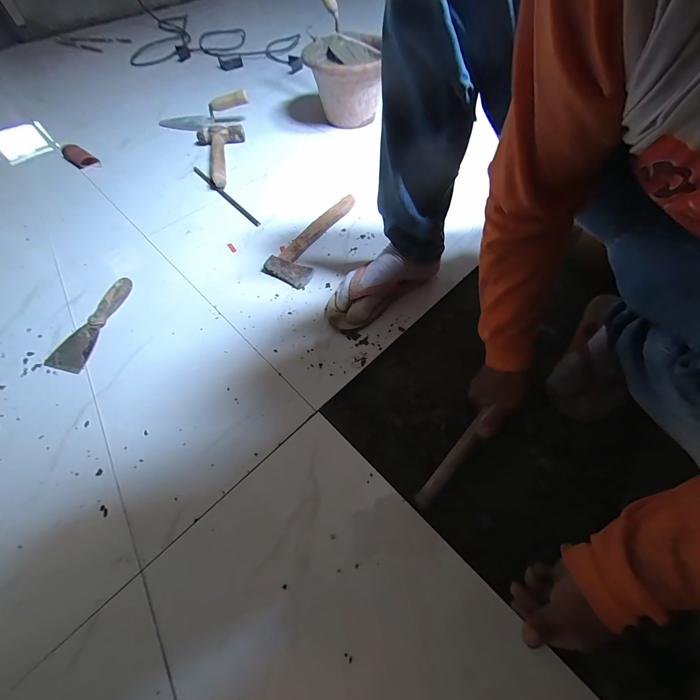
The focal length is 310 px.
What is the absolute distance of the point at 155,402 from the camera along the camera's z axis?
1.698ft

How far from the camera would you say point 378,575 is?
1.248 ft

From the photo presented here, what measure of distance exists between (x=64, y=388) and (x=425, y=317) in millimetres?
651

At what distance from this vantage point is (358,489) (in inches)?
16.99

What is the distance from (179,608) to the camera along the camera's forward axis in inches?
14.53

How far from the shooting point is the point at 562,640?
0.329 meters

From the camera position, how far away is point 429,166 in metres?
0.429

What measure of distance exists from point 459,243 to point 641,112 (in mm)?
527

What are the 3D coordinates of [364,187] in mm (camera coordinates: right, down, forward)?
(51, -564, 1088)

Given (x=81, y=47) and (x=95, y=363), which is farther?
(x=81, y=47)

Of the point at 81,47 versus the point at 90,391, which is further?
the point at 81,47

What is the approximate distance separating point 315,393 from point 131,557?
0.318m

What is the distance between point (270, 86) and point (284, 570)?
153.7 centimetres

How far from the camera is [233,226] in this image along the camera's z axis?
2.464 feet

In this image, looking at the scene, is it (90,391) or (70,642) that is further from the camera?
(90,391)

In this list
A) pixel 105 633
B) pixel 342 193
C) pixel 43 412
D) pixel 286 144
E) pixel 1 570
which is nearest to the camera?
pixel 105 633

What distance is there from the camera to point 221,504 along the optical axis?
431 millimetres

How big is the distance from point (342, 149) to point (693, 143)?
100.8cm

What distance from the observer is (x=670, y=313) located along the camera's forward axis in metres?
0.285

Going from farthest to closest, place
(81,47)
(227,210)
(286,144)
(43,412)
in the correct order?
1. (81,47)
2. (286,144)
3. (227,210)
4. (43,412)

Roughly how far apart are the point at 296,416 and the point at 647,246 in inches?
19.15

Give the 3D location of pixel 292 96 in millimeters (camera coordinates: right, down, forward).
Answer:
(-213, -937, 1157)

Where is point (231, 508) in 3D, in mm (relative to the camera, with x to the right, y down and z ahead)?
(-161, 216, 427)
